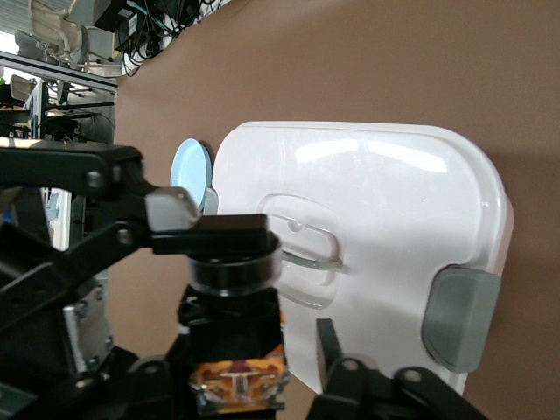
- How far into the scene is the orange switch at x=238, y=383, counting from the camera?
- 117 mm
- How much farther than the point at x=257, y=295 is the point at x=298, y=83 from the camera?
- 431 mm
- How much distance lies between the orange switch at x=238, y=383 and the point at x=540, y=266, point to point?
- 308 mm
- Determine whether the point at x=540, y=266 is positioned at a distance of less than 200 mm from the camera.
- No
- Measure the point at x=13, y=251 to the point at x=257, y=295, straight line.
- 79 mm
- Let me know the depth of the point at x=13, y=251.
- 106 mm
